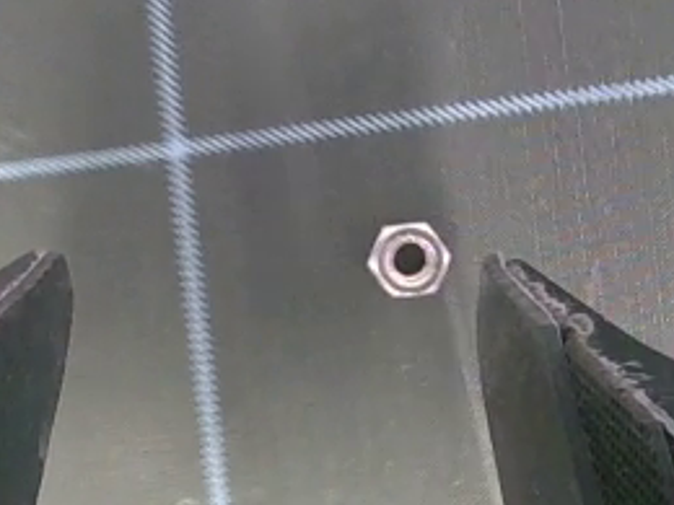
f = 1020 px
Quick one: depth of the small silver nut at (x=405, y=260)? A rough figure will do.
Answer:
Close to 7in.
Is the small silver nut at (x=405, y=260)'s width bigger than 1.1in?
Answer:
No
